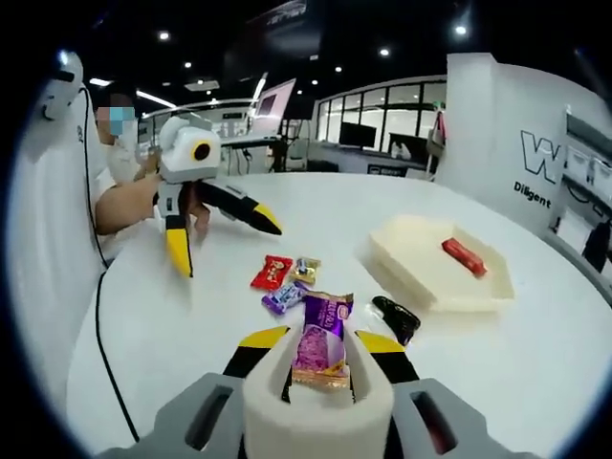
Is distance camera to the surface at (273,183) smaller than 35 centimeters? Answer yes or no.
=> No.
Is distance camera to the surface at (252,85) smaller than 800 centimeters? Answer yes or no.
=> Yes.
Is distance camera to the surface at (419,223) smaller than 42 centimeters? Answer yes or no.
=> Yes.
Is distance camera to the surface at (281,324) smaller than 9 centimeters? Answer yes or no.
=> No.
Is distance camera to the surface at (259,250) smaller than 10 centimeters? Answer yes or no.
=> No.
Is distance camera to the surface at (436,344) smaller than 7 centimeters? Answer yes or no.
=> No.
